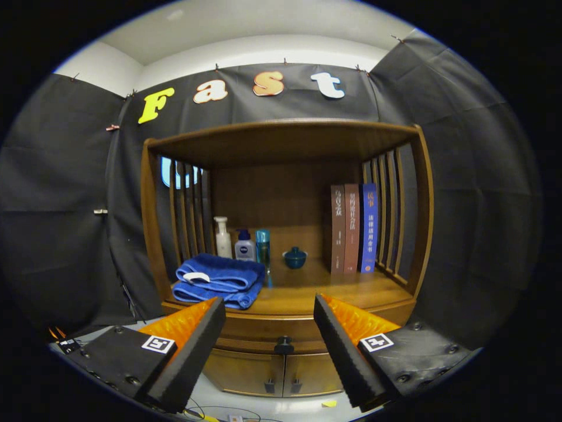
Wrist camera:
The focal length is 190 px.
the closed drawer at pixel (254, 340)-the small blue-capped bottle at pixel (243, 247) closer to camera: closed drawer
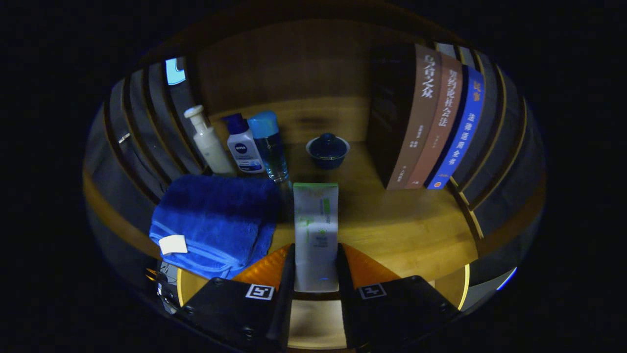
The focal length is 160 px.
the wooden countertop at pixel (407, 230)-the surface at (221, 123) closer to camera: wooden countertop at pixel (407, 230)
